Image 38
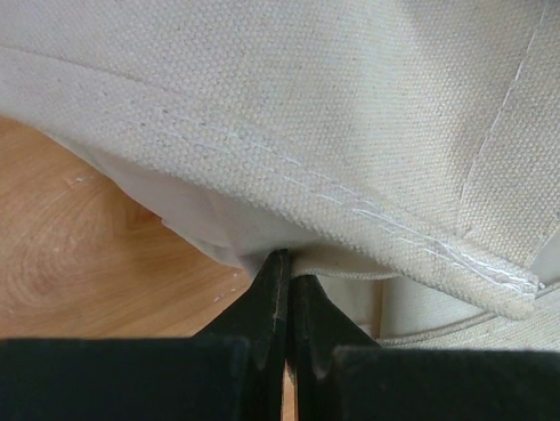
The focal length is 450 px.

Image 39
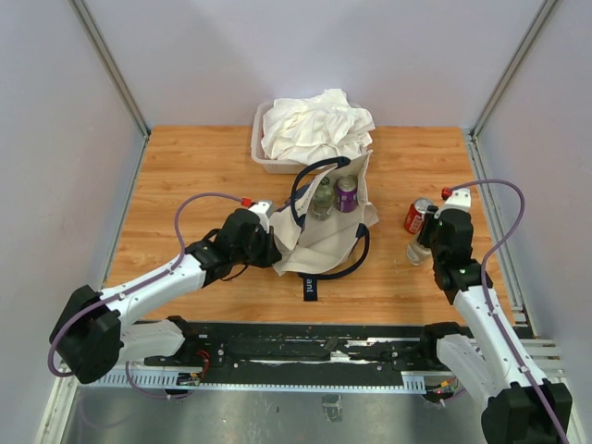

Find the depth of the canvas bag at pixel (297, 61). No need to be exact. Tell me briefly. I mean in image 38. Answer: The canvas bag at pixel (297, 61) sits about 83 millimeters away.
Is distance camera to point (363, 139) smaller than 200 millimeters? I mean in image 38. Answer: Yep
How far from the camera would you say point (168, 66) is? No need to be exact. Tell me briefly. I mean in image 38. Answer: 78 millimeters.
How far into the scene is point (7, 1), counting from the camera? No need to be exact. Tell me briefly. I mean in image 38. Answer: Its depth is about 92 millimeters.
